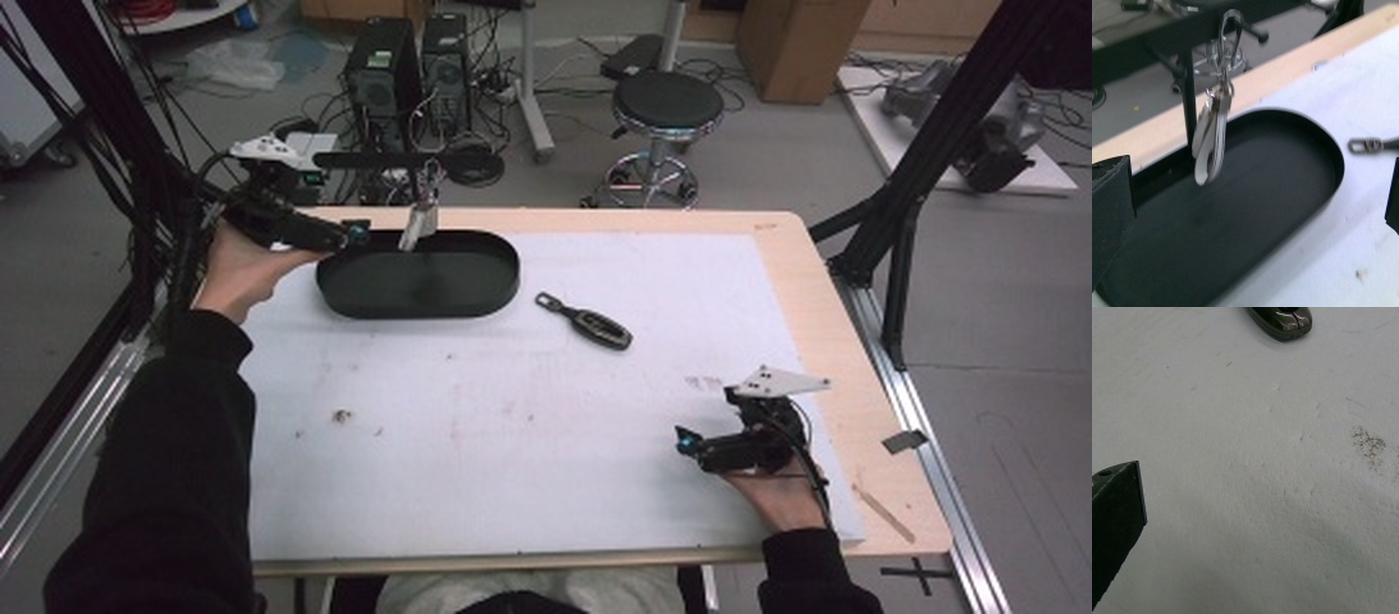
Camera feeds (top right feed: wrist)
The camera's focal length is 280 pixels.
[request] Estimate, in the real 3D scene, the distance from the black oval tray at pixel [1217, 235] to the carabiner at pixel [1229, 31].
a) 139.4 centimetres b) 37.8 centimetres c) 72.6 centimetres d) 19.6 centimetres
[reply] d
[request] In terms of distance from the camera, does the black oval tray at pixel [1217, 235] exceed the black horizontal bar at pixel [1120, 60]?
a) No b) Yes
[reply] b
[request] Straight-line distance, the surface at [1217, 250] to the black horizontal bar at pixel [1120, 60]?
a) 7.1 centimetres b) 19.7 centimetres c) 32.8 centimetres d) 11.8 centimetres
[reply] b
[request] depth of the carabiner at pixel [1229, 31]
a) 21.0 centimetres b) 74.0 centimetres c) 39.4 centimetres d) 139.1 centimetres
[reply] a
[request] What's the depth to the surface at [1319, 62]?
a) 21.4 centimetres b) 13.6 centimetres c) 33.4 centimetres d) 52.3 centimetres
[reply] d
